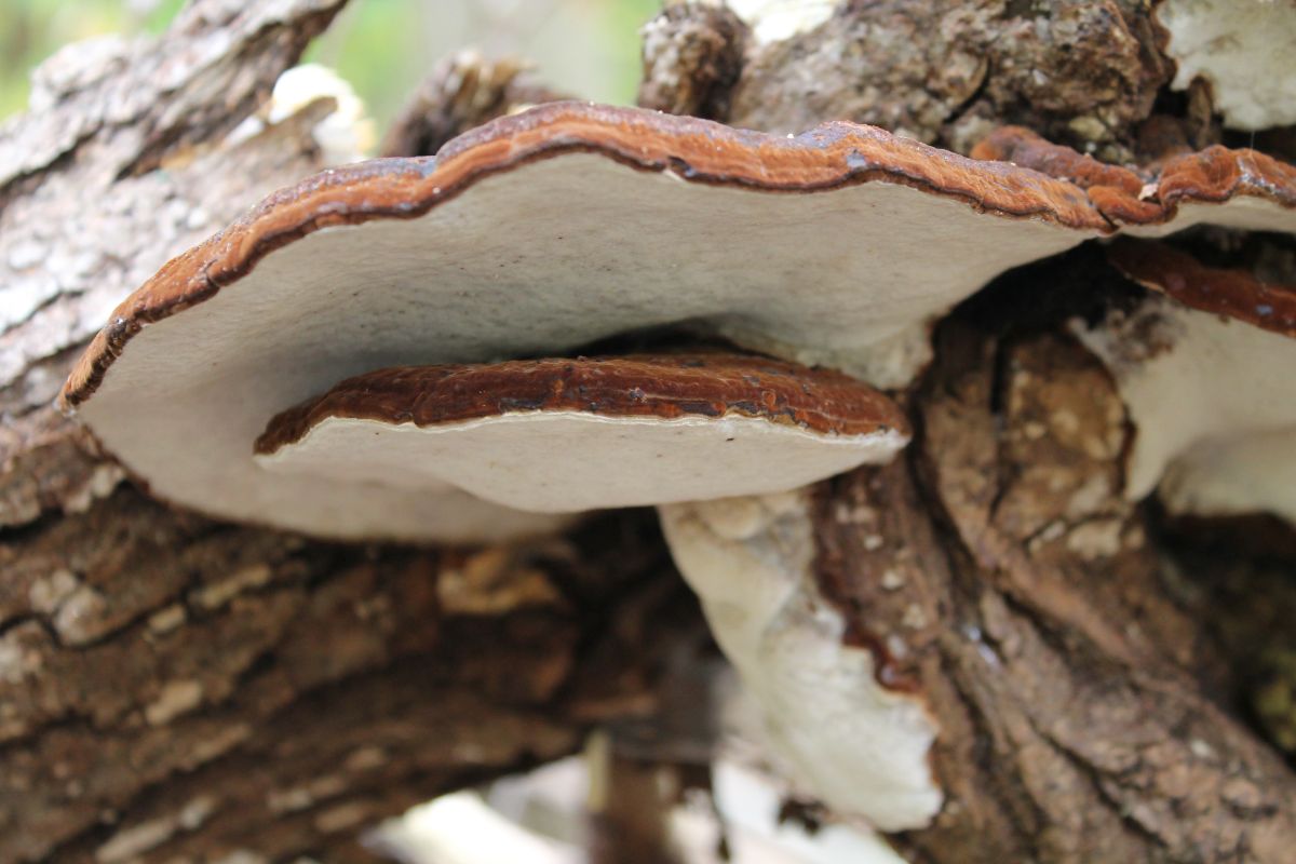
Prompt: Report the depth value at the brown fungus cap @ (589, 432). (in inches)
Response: Somewhere near 5.2 inches.

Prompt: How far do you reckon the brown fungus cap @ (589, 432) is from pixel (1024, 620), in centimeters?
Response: About 9.2 centimeters apart.

